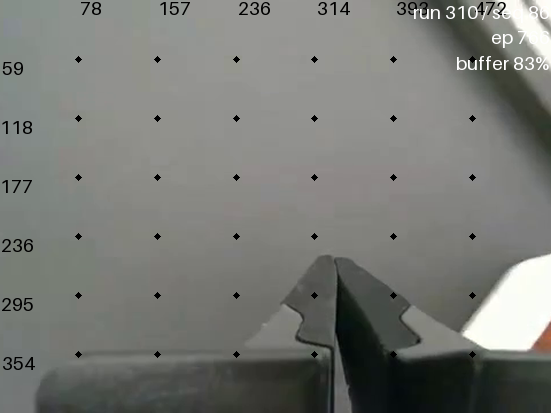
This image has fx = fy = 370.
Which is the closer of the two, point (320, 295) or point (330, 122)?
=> point (320, 295)
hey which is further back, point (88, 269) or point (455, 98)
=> point (455, 98)
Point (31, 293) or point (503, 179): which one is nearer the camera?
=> point (31, 293)
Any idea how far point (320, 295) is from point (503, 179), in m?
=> roughly 0.179 m
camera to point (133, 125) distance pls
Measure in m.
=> roughly 0.195 m
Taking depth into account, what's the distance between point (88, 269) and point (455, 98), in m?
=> roughly 0.217 m
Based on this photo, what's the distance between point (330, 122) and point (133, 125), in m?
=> roughly 0.103 m
